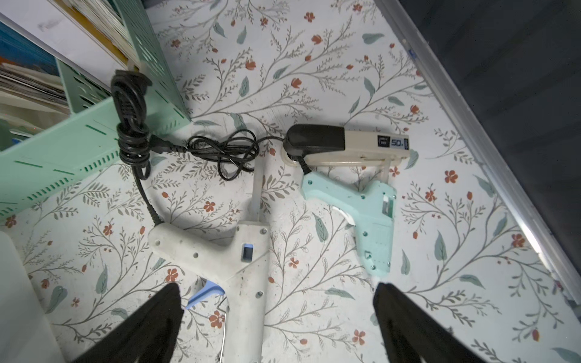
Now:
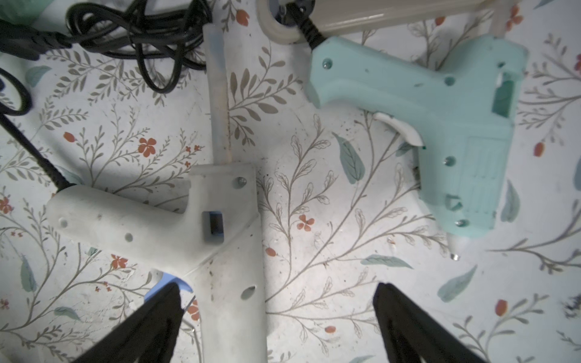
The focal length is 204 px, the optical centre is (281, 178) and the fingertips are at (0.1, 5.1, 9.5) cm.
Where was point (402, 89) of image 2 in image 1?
[342, 197]
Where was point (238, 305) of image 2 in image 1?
[253, 301]
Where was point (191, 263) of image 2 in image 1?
[230, 272]
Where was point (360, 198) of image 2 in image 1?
[325, 251]
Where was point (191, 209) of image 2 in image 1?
[236, 241]
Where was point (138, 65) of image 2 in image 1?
[217, 165]
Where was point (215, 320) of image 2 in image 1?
[239, 308]
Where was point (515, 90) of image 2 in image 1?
[394, 204]
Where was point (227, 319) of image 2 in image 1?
[246, 308]
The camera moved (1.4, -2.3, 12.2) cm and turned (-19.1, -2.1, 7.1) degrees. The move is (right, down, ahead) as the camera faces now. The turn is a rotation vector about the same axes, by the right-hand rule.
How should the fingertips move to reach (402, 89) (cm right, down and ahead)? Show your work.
In image 1: (342, 197)
Lens distortion: small
With the camera's turn undone = (342, 197) rotated by (19.1, 2.1, -7.1) degrees = (350, 119)
Parallax in x = 350 - 402 = -52 px
Pixels from centre = 350 - 281 = 69 px
Depth = (focal length * move right - pixels from centre * move ahead) / parallax = (204 * 1.4 - 69 * 12.2) / (-52) = (285.6 - 841.8) / (-52) = -556.2 / (-52) = 10.7 cm
Right of the camera: about 6.4 cm
Down from the camera: about -4.4 cm
Offset = (right, down, depth) - fingertips = (6.4, -4.4, 10.7) - (0.1, 5.1, 9.5) = (6.3, -9.5, 1.2) cm
Between the fingers? no
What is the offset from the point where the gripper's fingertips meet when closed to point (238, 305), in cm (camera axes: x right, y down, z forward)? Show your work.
In image 1: (253, 301)
Lens distortion: small
With the camera's turn undone = (253, 301) rotated by (19.1, 2.1, -7.1) degrees = (273, 223)
Parallax in y = 223 - 305 = -82 px
Pixels from centre = 223 - 178 = 45 px
Depth = (focal length * move down - pixels from centre * move ahead) / parallax = (204 * (-2.3) - 45 * 12.2) / (-82) = (-469.2 - 549) / (-82) = -1018.2 / (-82) = 12.4 cm
Right of the camera: about -2.6 cm
Down from the camera: about 7.3 cm
Offset = (right, down, depth) - fingertips = (-2.6, 7.3, 12.4) - (0.1, 5.1, 9.5) = (-2.7, 2.2, 2.9) cm
Between the fingers? no
